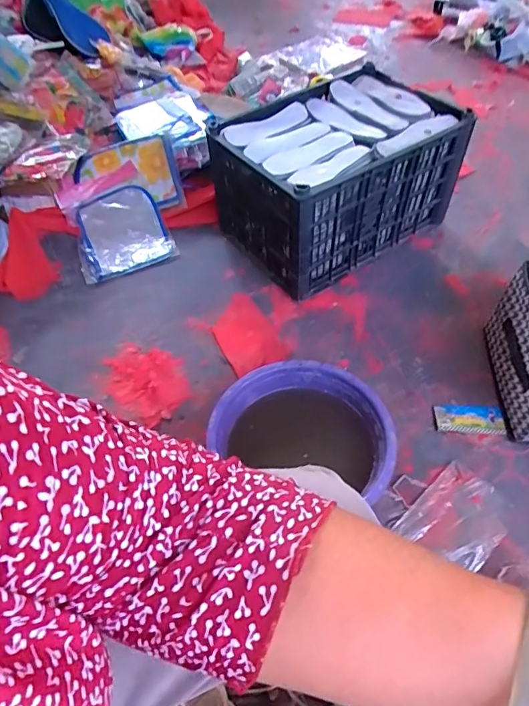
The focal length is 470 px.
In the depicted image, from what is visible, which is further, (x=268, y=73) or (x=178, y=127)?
(x=268, y=73)

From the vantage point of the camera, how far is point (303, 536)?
0.230 meters

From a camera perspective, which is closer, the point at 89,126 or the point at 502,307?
the point at 502,307

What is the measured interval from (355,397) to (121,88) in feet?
3.994

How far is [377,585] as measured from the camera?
21.0 centimetres

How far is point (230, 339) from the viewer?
1007 mm

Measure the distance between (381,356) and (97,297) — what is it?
0.681 metres

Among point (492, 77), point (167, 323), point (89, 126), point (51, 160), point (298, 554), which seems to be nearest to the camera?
point (298, 554)

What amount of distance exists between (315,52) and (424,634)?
218.9 cm

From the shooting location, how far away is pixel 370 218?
1.045 meters

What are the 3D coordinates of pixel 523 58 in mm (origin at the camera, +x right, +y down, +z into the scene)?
(993, -1125, 1794)

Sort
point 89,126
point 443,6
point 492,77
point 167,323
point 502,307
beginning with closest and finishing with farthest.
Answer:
point 502,307 < point 167,323 < point 89,126 < point 492,77 < point 443,6

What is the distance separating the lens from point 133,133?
4.741ft

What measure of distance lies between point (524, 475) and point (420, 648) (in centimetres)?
72.0

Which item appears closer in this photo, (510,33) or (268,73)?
(268,73)

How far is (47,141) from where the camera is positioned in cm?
126.8

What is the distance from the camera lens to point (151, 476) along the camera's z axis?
0.235m

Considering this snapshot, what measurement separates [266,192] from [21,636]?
0.884 m

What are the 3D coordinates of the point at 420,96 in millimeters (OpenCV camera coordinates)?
(359, -589, 1078)

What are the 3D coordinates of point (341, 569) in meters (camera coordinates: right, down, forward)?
(0.036, 0.100, 0.218)

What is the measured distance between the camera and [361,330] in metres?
1.013

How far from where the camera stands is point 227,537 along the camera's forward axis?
0.232 meters

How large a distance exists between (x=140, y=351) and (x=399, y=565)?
854 millimetres
